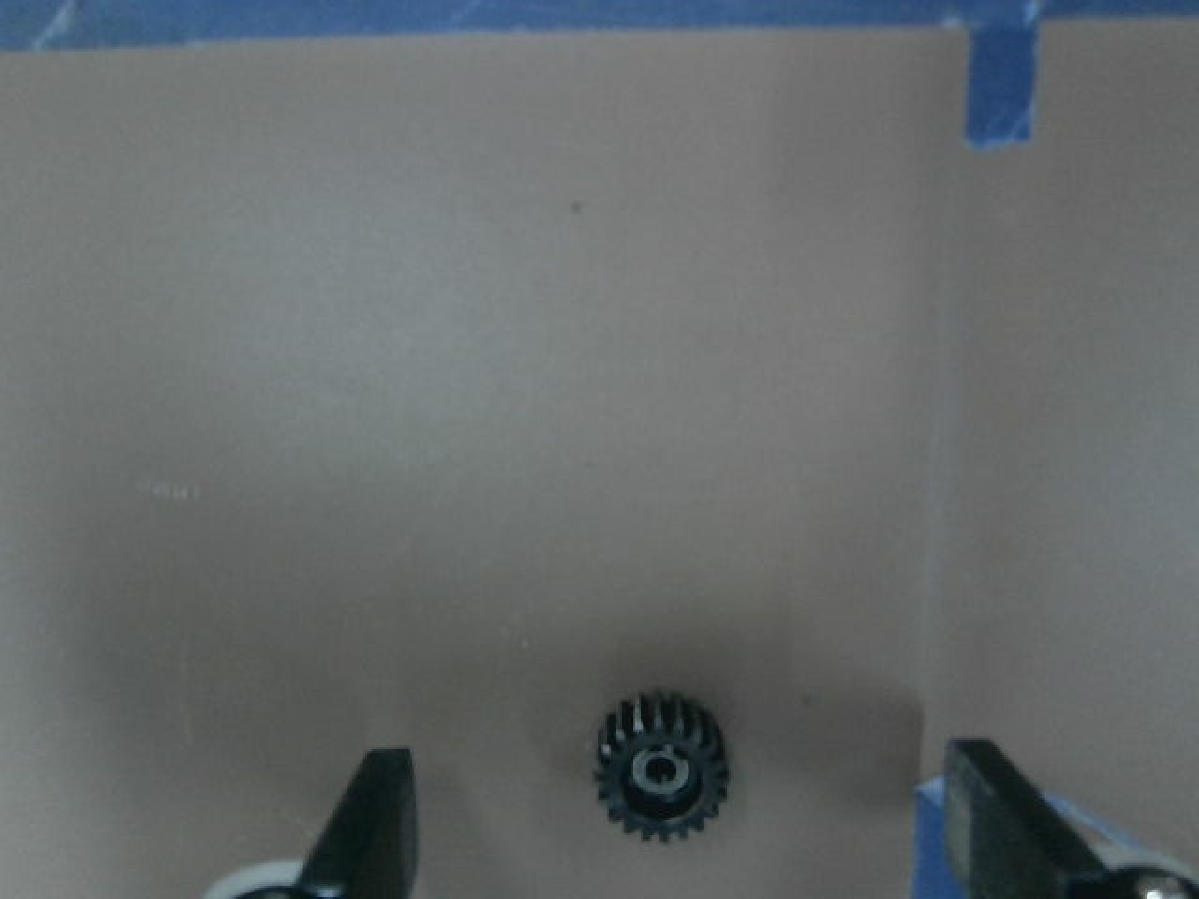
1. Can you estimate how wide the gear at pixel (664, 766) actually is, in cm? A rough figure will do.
2
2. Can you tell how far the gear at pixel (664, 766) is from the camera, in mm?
144
